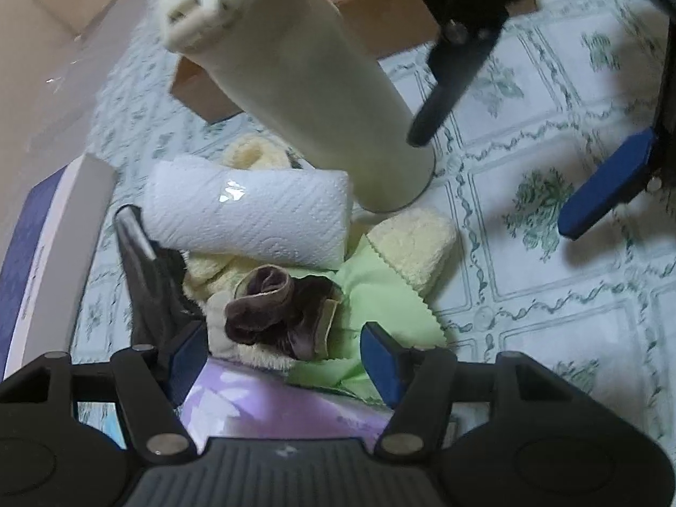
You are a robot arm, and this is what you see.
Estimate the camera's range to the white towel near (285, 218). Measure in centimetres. 21 centimetres
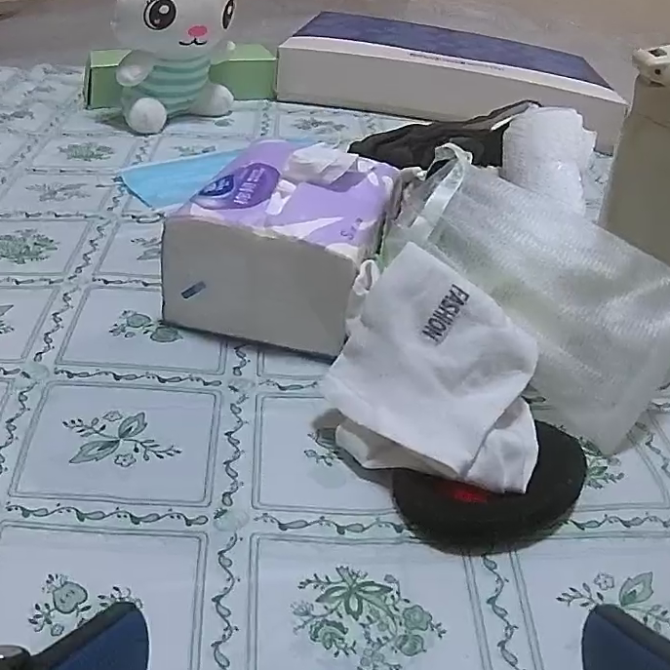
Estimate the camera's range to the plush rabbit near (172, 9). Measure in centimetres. 52 centimetres
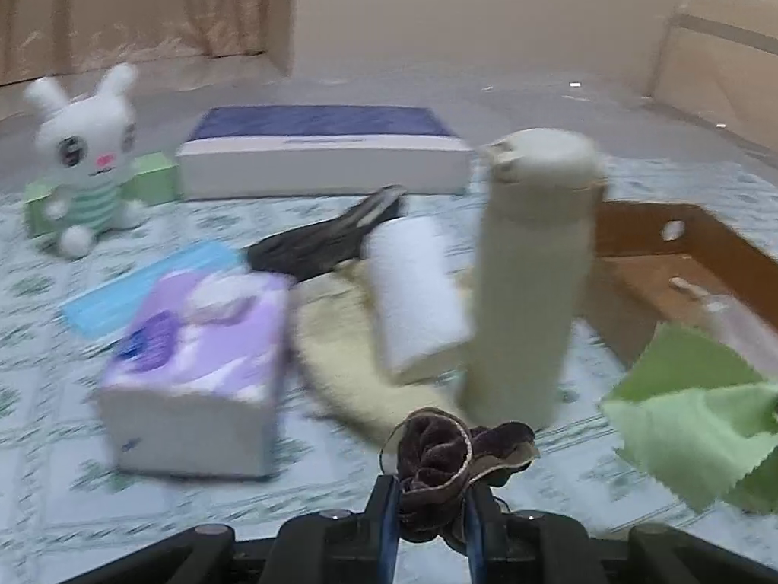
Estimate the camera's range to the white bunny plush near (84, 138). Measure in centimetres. 44 centimetres
